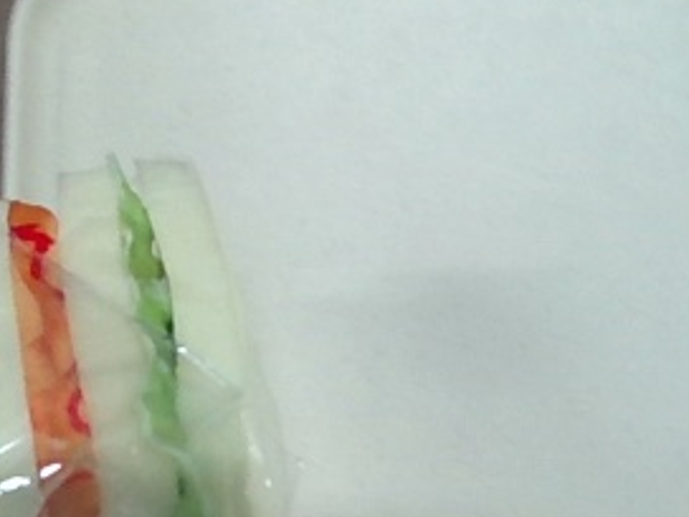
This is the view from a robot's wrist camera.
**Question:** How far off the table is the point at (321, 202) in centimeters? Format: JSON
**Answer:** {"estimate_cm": 0.0}

